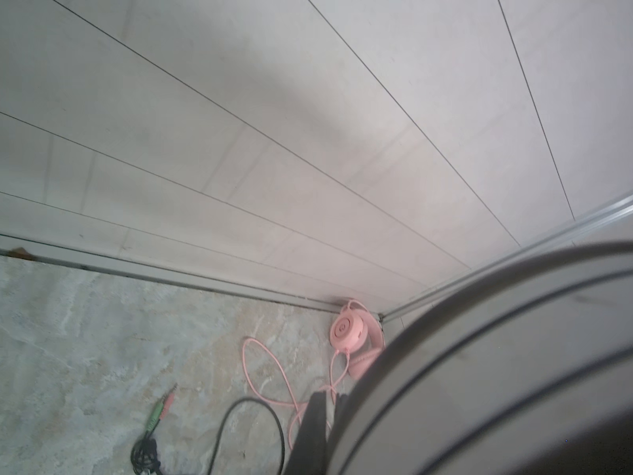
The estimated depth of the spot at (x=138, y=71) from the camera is 272 millimetres.
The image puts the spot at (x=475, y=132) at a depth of 383 millimetres.
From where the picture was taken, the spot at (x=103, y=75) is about 271 millimetres away.
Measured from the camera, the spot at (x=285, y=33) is 263 millimetres away.
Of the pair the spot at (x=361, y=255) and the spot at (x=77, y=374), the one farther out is the spot at (x=361, y=255).
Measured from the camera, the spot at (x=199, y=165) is 364 millimetres away.
